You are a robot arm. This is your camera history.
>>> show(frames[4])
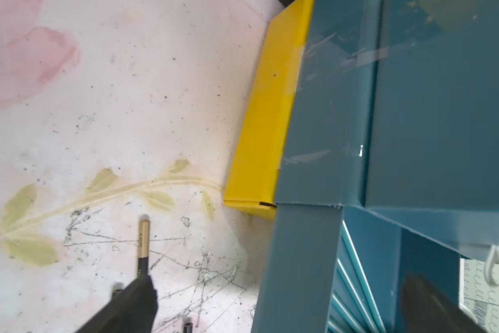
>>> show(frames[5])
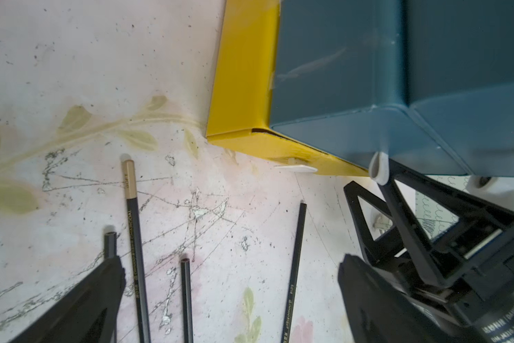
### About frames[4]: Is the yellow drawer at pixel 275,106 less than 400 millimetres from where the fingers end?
Yes

